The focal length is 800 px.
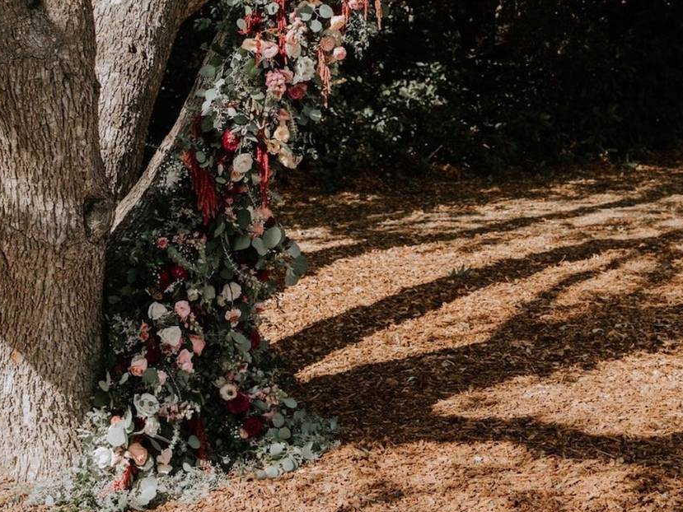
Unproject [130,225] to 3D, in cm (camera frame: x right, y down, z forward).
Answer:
(-92, -13, 347)

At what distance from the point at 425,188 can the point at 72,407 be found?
6.56m

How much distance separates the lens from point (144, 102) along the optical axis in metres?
3.58

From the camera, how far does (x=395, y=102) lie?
9.65 meters

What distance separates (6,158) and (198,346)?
41.6 inches

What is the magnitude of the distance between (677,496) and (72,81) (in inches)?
111

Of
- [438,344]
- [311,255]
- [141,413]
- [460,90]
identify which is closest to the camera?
[141,413]

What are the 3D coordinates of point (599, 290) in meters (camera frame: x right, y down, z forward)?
(1.81, 0.24, 5.64)

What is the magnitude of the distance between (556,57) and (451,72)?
1.39m

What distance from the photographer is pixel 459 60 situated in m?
10.2

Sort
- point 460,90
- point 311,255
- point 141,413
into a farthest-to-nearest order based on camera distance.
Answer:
point 460,90 > point 311,255 > point 141,413

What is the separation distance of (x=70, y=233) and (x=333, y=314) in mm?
2657

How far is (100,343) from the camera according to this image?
3.42 m

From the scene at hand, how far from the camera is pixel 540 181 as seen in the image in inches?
381

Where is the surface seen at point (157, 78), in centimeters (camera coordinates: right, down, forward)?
(-83, -80, 361)

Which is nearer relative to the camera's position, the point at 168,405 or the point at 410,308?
the point at 168,405

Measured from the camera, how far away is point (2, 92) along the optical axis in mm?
2820

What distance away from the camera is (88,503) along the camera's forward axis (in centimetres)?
332

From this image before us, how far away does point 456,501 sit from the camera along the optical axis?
10.8 feet

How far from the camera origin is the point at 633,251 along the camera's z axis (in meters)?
6.48

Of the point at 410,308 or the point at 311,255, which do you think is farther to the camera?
the point at 311,255

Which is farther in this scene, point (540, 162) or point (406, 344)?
point (540, 162)

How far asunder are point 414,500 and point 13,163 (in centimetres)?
207
